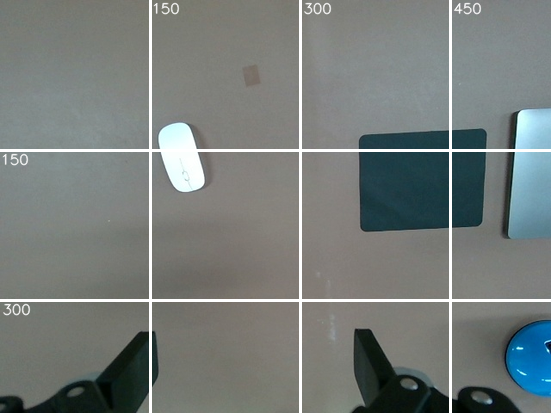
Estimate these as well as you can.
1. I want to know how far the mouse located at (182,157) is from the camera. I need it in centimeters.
54.4
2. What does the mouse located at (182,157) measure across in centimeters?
6.1
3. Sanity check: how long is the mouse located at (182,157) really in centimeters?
11.2
